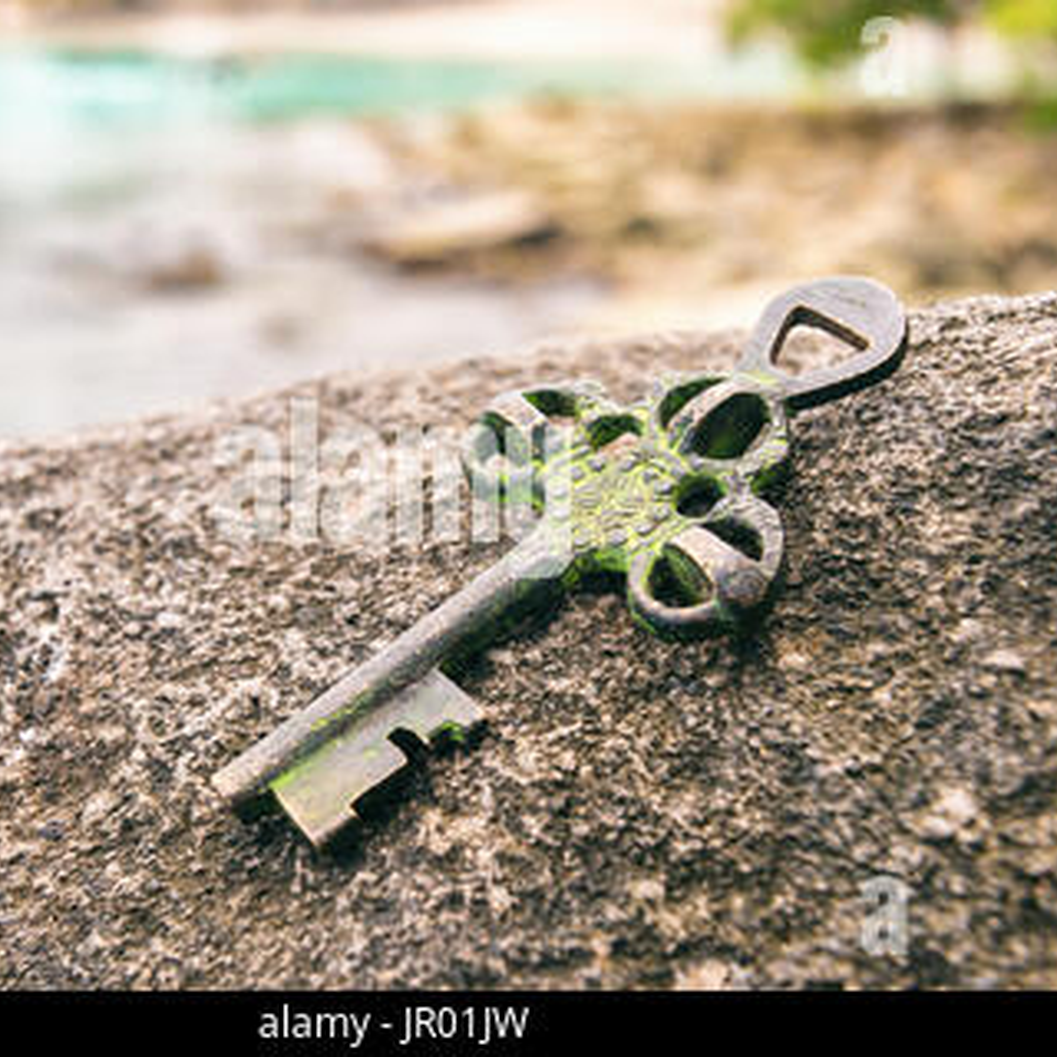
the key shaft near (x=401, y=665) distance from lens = 17.6 centimetres.
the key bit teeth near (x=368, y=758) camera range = 17.1 centimetres.
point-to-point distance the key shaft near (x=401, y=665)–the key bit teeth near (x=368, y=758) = 1.2 centimetres.
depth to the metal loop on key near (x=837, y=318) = 19.1 centimetres.
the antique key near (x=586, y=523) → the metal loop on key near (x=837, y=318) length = 4.2 centimetres.
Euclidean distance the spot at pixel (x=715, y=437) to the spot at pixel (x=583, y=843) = 5.5 centimetres.
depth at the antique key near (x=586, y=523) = 18.5 centimetres.
